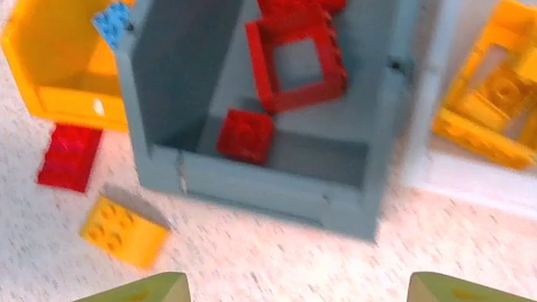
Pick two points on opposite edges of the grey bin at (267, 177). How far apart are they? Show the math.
Physical span ≈ 14.9 cm
Edges: (136, 5), (411, 49)
Span in pixels = √((411 − 136)² + (49 − 5)²) = 278 px
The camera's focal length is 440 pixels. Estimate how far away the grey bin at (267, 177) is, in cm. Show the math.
Depth = focal length × physical span ÷ span in pixels = 440 × 14.9 ÷ 278 = 23.6 cm
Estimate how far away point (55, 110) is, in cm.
32.7
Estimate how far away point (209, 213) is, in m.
0.317
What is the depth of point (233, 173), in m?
0.262
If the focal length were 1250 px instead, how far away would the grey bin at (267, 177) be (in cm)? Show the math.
Depth = focal length × physical span ÷ span in pixels = 1250 × 14.9 ÷ 278 = 67.0 cm
